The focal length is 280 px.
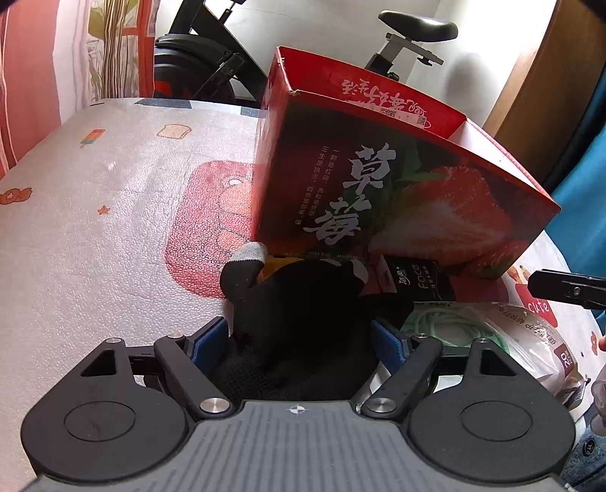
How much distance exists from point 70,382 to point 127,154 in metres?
0.28

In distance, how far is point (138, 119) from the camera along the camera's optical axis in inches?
12.63

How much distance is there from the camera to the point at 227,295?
0.570ft

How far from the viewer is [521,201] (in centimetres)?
18.9

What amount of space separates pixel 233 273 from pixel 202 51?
0.74 meters

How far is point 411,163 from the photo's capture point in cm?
16.2

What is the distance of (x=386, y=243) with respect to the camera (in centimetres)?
21.7

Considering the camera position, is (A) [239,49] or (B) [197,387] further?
(A) [239,49]

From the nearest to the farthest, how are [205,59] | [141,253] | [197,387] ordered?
[197,387]
[141,253]
[205,59]

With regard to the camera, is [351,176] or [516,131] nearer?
[351,176]

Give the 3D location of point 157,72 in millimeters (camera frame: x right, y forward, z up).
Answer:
(-401, 613, 517)

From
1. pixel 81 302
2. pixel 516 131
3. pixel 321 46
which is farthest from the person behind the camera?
pixel 321 46

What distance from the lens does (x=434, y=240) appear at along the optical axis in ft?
0.72

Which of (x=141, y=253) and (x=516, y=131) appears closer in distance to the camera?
(x=141, y=253)

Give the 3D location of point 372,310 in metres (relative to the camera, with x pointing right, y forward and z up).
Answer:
(0.046, 0.169, -0.035)

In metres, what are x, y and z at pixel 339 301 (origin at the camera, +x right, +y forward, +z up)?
(0.024, 0.165, -0.028)

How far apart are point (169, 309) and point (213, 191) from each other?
0.13 m

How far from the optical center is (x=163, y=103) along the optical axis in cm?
37.8

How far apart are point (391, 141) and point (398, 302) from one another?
0.11 meters

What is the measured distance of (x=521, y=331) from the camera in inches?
7.19

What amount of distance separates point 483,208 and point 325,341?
0.17 m

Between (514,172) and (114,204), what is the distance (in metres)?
0.43

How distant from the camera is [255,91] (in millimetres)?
728
